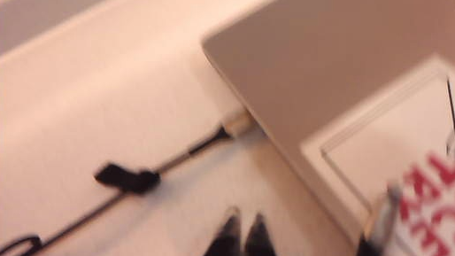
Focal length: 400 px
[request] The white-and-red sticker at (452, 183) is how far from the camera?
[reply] Roughly 16.8 cm.
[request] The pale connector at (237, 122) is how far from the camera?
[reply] Roughly 23.4 cm.
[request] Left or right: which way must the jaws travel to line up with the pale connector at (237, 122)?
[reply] Left.
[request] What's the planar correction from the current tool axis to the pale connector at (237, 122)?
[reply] Left 1.8 cm, down 6.2 cm.
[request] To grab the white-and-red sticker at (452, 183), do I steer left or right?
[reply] Right.
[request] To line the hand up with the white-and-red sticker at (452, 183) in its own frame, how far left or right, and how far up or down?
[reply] Right 8.0 cm, down 4.4 cm.
